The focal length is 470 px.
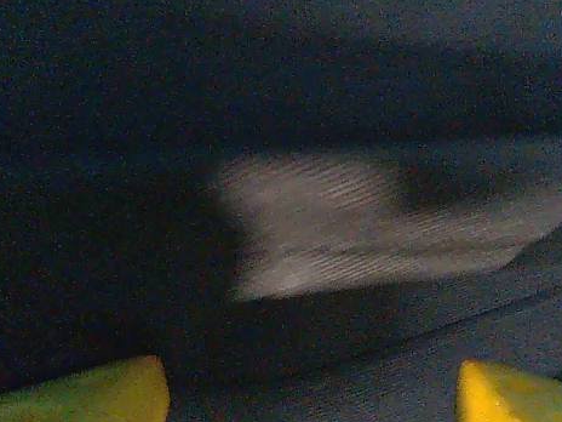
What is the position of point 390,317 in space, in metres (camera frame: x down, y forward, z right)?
(0.025, 0.110, 0.026)

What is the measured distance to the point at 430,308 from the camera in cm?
11.3

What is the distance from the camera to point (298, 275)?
0.10 meters

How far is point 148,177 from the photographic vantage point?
7.7 cm

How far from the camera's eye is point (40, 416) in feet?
0.24

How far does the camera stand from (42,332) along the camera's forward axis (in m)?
0.08

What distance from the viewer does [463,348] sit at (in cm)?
12.1

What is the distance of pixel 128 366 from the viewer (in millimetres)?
83

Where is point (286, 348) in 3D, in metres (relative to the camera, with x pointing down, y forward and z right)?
(0.030, 0.101, 0.001)

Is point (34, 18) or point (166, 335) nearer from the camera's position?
point (34, 18)

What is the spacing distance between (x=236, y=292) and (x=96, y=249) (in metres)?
0.03

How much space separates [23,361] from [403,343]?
8.1 cm

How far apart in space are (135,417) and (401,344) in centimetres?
6.3

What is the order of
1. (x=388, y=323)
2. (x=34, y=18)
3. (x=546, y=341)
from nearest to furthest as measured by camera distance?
1. (x=34, y=18)
2. (x=388, y=323)
3. (x=546, y=341)

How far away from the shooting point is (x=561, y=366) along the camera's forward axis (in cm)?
13.6

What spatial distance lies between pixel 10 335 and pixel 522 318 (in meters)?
0.12

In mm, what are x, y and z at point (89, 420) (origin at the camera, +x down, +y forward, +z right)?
(30, 68, -28)

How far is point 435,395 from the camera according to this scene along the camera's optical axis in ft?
0.40

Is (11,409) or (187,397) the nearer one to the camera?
(11,409)

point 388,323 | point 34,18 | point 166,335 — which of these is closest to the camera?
point 34,18

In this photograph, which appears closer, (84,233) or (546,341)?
(84,233)

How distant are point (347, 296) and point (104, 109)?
0.06 metres
